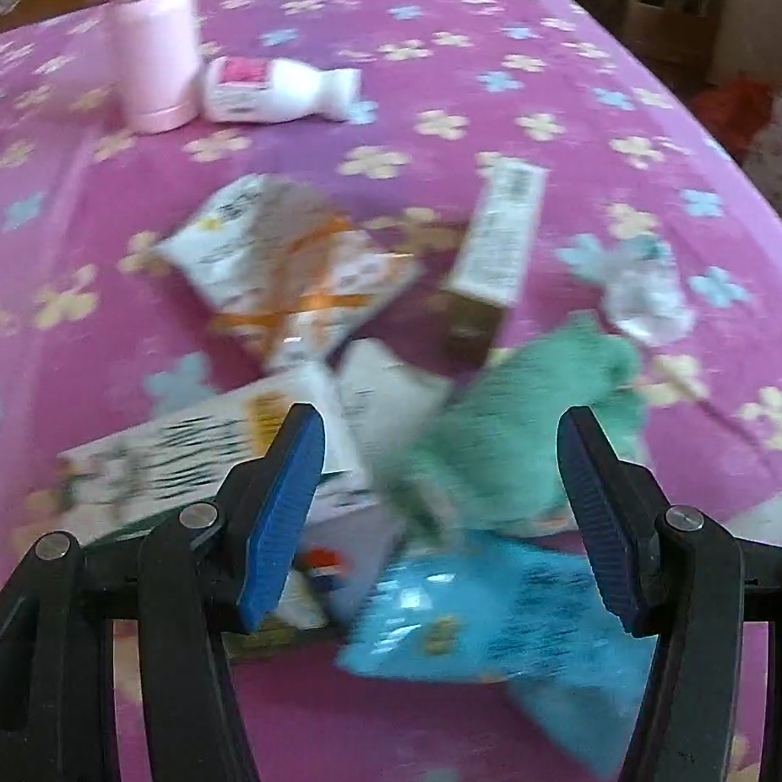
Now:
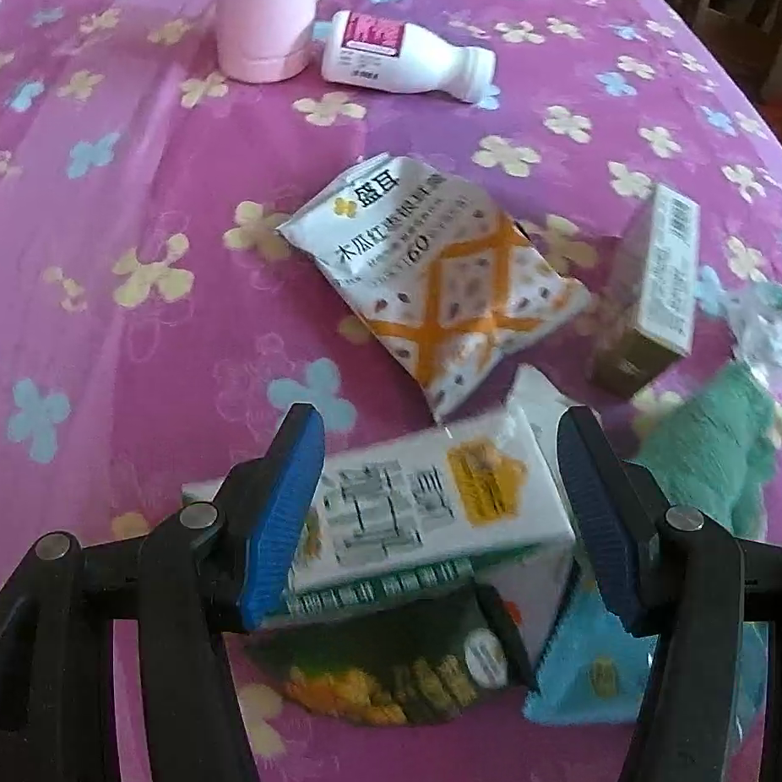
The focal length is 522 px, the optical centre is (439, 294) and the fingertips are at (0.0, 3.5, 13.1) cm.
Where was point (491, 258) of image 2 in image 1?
[321, 245]
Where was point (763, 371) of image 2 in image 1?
[641, 324]
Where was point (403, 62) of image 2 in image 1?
[273, 93]
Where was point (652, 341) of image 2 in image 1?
[469, 299]
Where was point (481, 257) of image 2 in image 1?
[315, 247]
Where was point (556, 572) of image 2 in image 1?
[379, 527]
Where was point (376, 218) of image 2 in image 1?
[236, 229]
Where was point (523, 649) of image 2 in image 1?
[330, 594]
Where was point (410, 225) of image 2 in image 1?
[265, 230]
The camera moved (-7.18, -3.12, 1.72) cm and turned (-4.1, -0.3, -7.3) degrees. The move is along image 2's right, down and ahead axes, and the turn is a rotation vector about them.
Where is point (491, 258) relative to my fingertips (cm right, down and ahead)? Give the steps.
Same point in image 1: (321, 245)
Lens distortion: small
Without the rotation = (321, 245) rotated by (4.1, 0.3, 7.3) degrees = (332, 193)
Shift in x = 332 − 491 = -159 px
Pixels from centre = 332 − 439 = -107 px
Depth = (focal length × move right − pixels from centre × move ahead) ÷ shift = (522 × (-7.18) − (-107) × 1.72) ÷ (-159) = (-3747.96 − (-184.04)) ÷ (-159) = -3563.92 ÷ (-159) = 22.4 cm
Right of the camera = (x − centre x) × depth ÷ focal length = (491 − 439) × 22.4 ÷ 522 = 2.2 cm
Down from the camera = (y − centre y) × depth ÷ focal length = (258 − 294) × 22.4 ÷ 522 = -1.5 cm
From the fingertips = (right, down, depth) − fingertips = (2.2, -1.5, 22.4) − (0.0, 3.5, 13.1) = (2.2, -5.0, 9.3) cm
Between the fingers? no
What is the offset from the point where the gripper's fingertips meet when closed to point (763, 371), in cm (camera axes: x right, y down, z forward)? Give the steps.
Same point in image 1: (641, 324)
Lens distortion: too large to triangulate
Depth by eye ≈ 24.1 cm
Right of the camera ≈ 17.6 cm
Down from the camera ≈ 4.2 cm
From the fingertips = (right, down, depth) − fingertips = (17.6, 4.2, 24.1) − (0.0, 3.5, 13.1) = (17.6, 0.7, 11.0) cm
Between the fingers? no
